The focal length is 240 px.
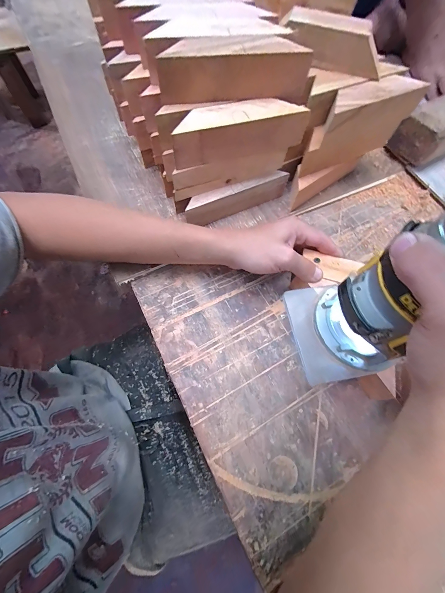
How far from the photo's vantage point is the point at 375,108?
0.301 metres

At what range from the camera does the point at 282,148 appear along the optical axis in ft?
1.019

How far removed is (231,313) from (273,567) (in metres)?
0.241

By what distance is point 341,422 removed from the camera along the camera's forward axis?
0.870 ft

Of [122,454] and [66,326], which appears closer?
[122,454]

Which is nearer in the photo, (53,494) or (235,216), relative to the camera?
(53,494)

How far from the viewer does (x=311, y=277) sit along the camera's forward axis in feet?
0.924

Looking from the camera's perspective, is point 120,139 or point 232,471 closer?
point 232,471

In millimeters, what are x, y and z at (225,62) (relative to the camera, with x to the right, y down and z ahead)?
(3, -232, 241)

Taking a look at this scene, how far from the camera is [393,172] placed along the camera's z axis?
0.428 meters

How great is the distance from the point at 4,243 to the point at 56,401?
218 millimetres

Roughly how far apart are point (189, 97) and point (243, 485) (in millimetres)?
404

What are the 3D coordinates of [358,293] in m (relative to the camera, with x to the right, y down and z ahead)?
(0.106, -0.002, 0.190)

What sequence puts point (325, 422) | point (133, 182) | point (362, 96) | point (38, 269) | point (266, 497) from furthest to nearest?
point (38, 269) → point (133, 182) → point (362, 96) → point (325, 422) → point (266, 497)

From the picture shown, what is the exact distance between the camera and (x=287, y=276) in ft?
1.117

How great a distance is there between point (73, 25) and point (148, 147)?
58.7cm

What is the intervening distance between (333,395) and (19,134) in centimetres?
277.8

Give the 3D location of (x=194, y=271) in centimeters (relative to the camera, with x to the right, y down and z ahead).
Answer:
(-3.8, -3.5, 33.1)

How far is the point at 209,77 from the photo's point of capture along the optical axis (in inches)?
9.69

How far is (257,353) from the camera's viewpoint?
292 millimetres

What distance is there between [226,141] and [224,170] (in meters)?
0.040

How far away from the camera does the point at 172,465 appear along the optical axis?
47.1 centimetres

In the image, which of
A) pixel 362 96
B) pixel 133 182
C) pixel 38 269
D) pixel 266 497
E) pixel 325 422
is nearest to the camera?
pixel 266 497
